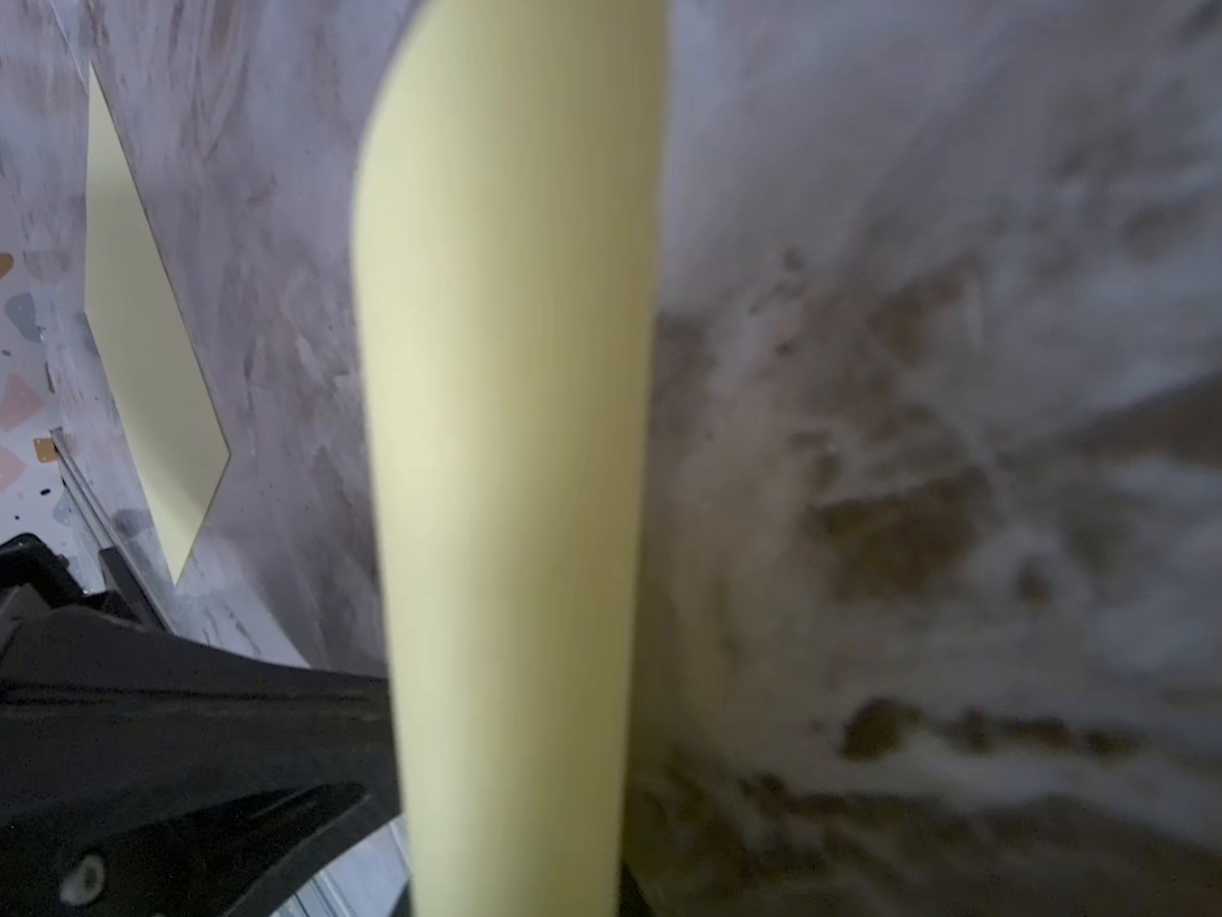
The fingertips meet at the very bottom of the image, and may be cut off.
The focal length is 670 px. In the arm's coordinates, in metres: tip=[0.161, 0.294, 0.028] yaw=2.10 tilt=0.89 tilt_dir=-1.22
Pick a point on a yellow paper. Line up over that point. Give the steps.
Yellow paper: pixel (171, 426)
Going straight down, the gripper lands at: (604, 816)
Offset right in the picture ≈ -0.225 m
Offset up in the picture ≈ 0.016 m
Picture right, in the arm's axes = (cos(yaw), sin(yaw)) = (cos(2.10), sin(2.10)) = (-0.505, 0.863)
Picture up, in the arm's axes = (-sin(yaw), cos(yaw)) = (-0.863, -0.505)
Move = offset right · picture right + offset up · picture up = -0.225 · (-0.505, 0.863) + 0.016 · (-0.863, -0.505) = (0.100, -0.202) m
Target = tip + move = (0.161, 0.294) + (0.100, -0.202) = (0.261, 0.092) m
Length of the move = √(0.100² + (-0.202)²) = 0.225 m
Lined up to begin with (within 0.02 m)? 0.225 ≥ 0.02, so no
